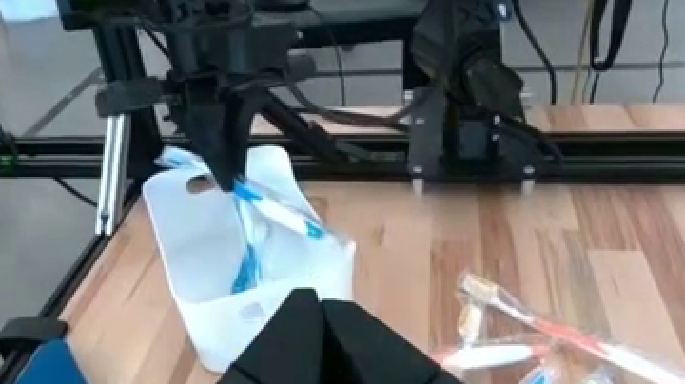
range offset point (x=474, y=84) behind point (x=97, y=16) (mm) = 150
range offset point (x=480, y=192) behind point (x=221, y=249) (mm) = 106
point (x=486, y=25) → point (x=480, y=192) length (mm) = 167
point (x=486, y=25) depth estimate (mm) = 586
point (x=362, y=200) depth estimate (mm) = 651
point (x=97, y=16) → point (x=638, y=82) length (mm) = 2795
